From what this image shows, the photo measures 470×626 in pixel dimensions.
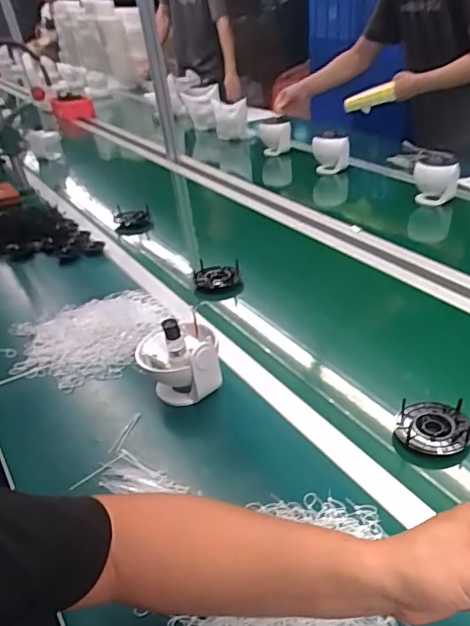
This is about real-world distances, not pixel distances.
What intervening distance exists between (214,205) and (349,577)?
1.548 meters

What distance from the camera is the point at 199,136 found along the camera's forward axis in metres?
2.457

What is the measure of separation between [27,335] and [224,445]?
0.462 metres

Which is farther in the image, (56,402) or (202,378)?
(56,402)

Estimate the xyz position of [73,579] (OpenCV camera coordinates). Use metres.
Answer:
(-0.116, 0.194, 0.335)

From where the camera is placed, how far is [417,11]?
178.4cm

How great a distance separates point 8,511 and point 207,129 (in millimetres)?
2301

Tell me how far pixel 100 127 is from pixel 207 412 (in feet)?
6.941

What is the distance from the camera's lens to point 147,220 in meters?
1.447

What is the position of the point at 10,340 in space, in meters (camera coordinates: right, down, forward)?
(-0.386, 0.066, 0.935)

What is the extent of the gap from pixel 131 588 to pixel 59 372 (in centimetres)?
52.7

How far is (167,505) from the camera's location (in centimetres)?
38.0

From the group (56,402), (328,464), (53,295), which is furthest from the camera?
(53,295)

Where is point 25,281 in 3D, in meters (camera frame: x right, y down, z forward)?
(-0.448, -0.044, 1.197)

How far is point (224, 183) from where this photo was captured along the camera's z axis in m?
1.687

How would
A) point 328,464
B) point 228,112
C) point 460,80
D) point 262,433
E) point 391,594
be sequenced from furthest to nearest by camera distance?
point 228,112 > point 460,80 > point 262,433 > point 328,464 > point 391,594

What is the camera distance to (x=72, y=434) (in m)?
0.717

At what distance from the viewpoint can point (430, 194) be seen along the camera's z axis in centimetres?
141.8

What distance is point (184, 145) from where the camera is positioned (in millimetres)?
2863

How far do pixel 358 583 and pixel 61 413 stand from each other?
22.88 inches

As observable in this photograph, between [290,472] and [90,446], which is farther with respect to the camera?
[90,446]

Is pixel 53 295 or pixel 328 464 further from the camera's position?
pixel 53 295

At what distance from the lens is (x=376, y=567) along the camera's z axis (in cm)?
28.9
